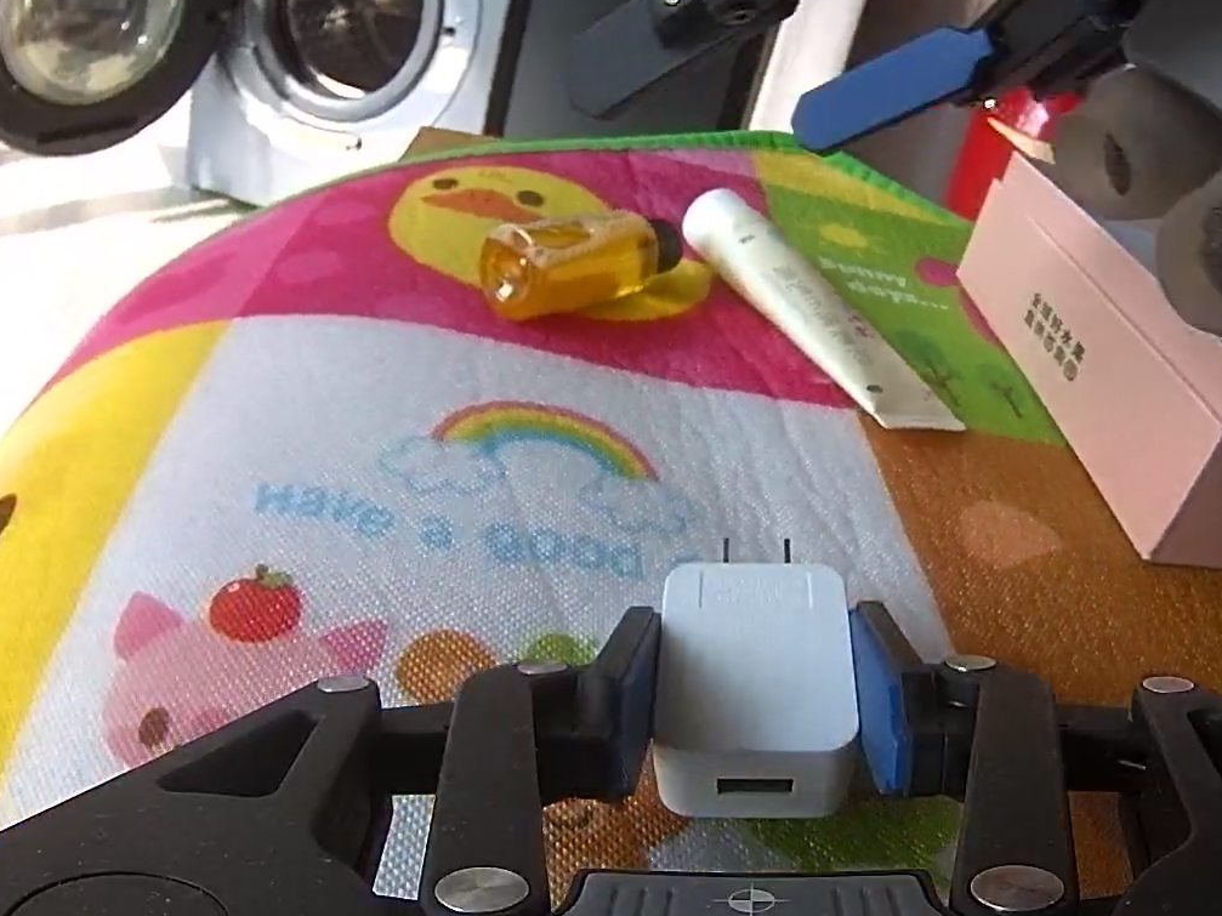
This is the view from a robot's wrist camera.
To increase the gap between the yellow bottle near (552,265) and the white charger cube near (755,726) by moving only the yellow bottle near (552,265), do I sweep it left or right in the image? left
If a visual-servo error is the yellow bottle near (552,265)'s pixel position minus the white charger cube near (755,726)'s, does the x part of that error point right or left? left
If this image were projected onto a see-through screen, is the washing machine near (330,3) on the left or right for viewers on the projector's side? left
